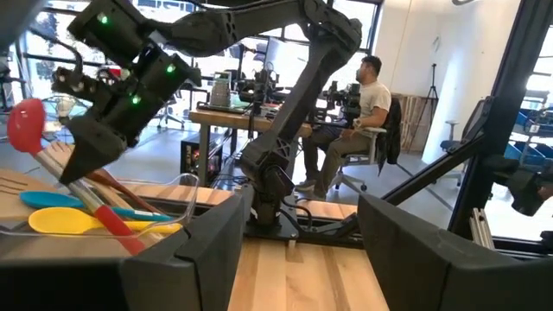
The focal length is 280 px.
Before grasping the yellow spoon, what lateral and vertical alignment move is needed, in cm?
27.4 centimetres left, 13.2 centimetres down
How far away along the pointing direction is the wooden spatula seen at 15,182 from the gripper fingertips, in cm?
23.9 centimetres
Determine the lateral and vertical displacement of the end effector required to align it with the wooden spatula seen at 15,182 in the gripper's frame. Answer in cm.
36.2 centimetres left, 10.2 centimetres down
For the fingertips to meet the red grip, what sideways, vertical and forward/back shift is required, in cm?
23.4 centimetres left, 13.4 centimetres down, 21.3 centimetres forward
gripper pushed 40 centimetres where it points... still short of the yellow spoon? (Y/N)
N
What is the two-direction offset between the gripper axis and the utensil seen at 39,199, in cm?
31.4 centimetres left, 11.4 centimetres down
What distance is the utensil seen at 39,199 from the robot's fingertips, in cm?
39.7 centimetres
